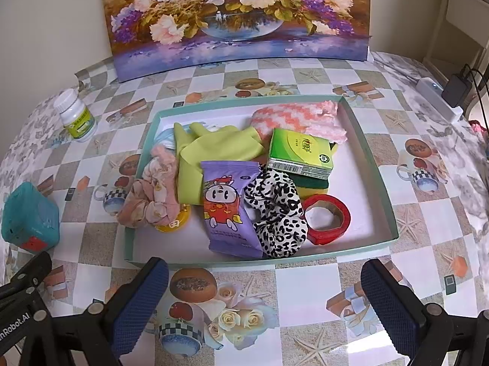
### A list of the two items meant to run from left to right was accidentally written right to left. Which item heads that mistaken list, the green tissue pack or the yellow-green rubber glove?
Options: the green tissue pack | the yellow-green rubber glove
the green tissue pack

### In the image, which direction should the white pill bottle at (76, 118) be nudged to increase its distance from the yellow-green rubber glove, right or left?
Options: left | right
left

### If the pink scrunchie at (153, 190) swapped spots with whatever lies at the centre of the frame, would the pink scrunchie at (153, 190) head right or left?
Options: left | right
right

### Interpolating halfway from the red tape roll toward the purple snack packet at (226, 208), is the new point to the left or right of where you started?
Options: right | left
left

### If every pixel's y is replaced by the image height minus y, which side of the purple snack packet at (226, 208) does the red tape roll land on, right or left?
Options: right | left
right

